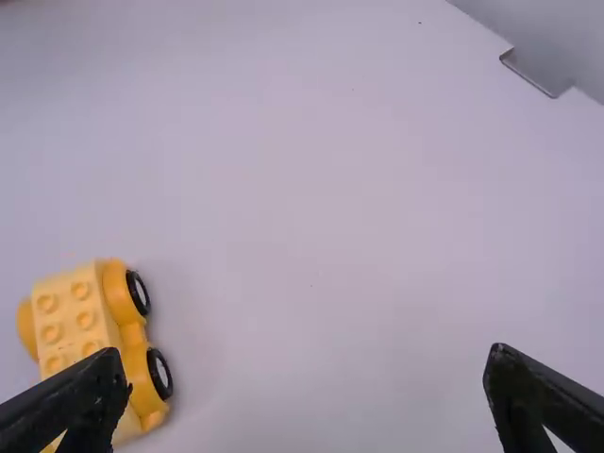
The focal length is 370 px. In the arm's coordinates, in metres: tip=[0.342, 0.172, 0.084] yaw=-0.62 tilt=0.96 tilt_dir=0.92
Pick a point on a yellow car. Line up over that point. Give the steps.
Yellow car: at (90, 339)
Where the gripper would land: (294, 403)
Offset right in the picture ≈ -0.100 m
Offset up in the picture ≈ 0.025 m
Picture right, in the arm's axes = (cos(yaw), sin(yaw)) = (cos(-0.62), sin(-0.62)) = (0.814, -0.581)
Picture up, in the arm's axes = (-sin(yaw), cos(yaw)) = (0.581, 0.814)
Move = offset right × picture right + offset up × picture up = -0.100 × (0.814, -0.581) + 0.025 × (0.581, 0.814) = (-0.067, 0.078) m
Goal = tip + move = (0.342, 0.172) + (-0.067, 0.078) = (0.275, 0.250) m
Distance to move = √((-0.067)² + 0.078²) = 0.103 m
Lined up already (within 0.02 m)? 0.103 ≥ 0.02, so no
